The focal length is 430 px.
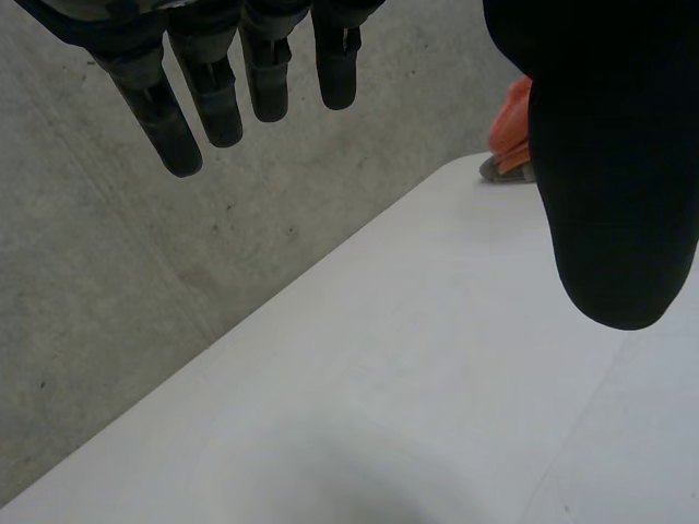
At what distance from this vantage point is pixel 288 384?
0.467 metres

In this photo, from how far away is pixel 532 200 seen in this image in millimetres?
590

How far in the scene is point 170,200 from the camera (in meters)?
0.639

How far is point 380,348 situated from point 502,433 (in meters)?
0.174

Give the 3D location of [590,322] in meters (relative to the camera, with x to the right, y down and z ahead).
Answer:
(0.194, 0.046, 0.345)

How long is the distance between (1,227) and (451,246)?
571 mm

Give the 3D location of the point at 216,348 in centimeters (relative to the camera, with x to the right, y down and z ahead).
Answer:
(-20.5, 12.8, 65.7)

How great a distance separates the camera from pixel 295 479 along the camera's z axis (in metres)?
0.342

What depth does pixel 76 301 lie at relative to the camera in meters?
0.575

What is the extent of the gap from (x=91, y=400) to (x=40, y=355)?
0.090m

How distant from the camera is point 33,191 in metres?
0.541

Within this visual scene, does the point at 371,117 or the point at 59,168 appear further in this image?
the point at 371,117

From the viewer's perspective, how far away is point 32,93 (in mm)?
535

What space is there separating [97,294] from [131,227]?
103 mm

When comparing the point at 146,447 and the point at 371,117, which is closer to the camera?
the point at 146,447

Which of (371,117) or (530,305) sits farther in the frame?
(371,117)

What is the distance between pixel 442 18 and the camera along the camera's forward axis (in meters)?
0.951

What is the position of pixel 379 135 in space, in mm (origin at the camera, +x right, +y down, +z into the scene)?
(58, -262, 863)

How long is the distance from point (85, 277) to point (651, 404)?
635 millimetres

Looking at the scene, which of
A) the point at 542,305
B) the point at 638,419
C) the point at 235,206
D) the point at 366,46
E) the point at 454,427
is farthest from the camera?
the point at 366,46

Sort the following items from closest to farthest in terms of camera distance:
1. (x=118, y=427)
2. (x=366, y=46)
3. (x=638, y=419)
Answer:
(x=638, y=419)
(x=118, y=427)
(x=366, y=46)

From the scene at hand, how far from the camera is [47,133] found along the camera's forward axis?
1.793 ft

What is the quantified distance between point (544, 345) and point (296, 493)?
229 millimetres
